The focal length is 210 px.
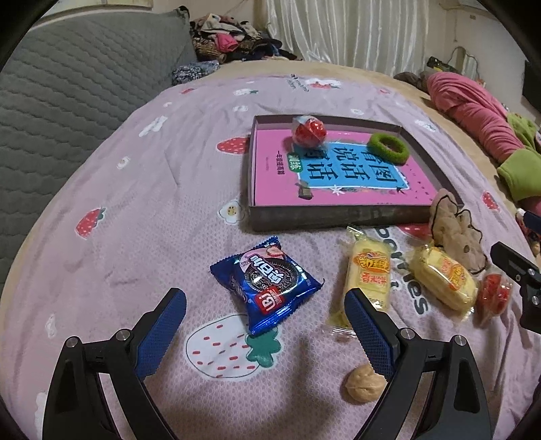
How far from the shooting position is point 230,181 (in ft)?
0.88

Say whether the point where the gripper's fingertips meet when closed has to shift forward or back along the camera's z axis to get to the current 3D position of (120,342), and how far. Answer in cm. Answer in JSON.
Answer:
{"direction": "back", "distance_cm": 7.1}

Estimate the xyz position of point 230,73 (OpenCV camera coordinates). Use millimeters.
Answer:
(-186, -805, 827)

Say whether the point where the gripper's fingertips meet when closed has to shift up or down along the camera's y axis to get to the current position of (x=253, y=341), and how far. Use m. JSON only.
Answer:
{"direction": "down", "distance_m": 0.050}

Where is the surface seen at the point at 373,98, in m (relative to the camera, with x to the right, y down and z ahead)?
(0.335, -0.421, 0.496)

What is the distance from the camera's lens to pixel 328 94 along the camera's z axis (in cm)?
48.0

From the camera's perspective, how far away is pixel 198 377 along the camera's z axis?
126mm

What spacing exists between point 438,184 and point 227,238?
0.34 meters

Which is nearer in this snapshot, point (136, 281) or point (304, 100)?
point (136, 281)

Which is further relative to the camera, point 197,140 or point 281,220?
point 197,140

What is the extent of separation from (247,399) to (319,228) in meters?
0.18

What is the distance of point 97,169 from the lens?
30.4cm

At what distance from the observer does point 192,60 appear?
1029 millimetres

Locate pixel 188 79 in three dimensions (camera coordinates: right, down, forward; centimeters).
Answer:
(-41.2, -80.0, 82.3)

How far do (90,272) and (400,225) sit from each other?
0.38 m

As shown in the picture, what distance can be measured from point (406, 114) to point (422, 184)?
0.35 metres

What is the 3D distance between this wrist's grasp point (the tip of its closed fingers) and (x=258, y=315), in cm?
3.4

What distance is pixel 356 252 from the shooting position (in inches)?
6.92

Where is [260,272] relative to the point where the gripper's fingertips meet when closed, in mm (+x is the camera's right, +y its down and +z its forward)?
(-5, -2, 35)

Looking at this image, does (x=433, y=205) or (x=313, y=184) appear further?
(x=313, y=184)

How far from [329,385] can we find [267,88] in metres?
0.68

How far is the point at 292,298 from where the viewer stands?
157mm

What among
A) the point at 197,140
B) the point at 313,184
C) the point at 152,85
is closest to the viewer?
the point at 313,184

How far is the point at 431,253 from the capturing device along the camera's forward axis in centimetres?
16.1

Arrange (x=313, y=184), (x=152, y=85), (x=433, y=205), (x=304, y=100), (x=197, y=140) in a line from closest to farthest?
(x=433, y=205) → (x=313, y=184) → (x=197, y=140) → (x=304, y=100) → (x=152, y=85)

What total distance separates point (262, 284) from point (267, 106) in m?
0.41

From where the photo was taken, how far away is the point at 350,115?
0.39 meters
